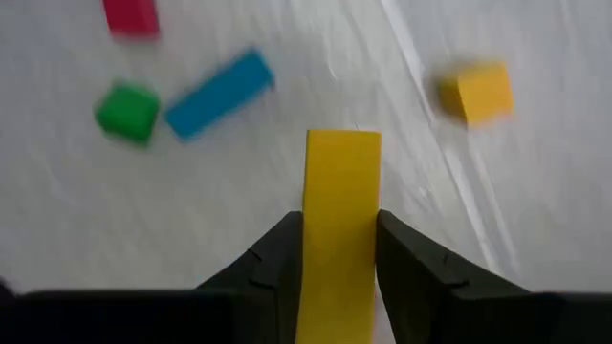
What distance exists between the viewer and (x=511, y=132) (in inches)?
8.67

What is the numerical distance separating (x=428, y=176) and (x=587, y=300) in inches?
8.11

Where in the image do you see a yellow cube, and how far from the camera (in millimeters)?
(477, 91), 181 millimeters

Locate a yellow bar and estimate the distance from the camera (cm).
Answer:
(341, 182), 9.9 cm

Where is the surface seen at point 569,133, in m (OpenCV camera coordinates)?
(0.189, -0.028, 0.221)

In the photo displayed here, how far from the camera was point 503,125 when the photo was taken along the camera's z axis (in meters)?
0.219

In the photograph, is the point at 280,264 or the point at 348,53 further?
the point at 348,53

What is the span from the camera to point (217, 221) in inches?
9.57

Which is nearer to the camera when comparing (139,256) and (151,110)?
(151,110)

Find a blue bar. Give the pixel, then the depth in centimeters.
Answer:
(220, 91), 19.5 centimeters

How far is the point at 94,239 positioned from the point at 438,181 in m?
0.273

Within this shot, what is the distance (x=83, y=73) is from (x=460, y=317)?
0.248 m

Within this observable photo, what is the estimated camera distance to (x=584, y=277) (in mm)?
263

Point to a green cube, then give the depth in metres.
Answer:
(126,111), 0.199 metres

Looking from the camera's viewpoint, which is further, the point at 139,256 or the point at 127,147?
the point at 139,256

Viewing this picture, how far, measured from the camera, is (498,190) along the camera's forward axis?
0.236 m

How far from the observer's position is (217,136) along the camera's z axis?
0.722ft

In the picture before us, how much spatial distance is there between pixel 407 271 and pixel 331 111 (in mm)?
153

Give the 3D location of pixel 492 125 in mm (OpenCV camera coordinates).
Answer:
(133, -33, 219)

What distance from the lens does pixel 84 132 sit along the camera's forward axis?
21.8cm

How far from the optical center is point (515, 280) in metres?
0.264
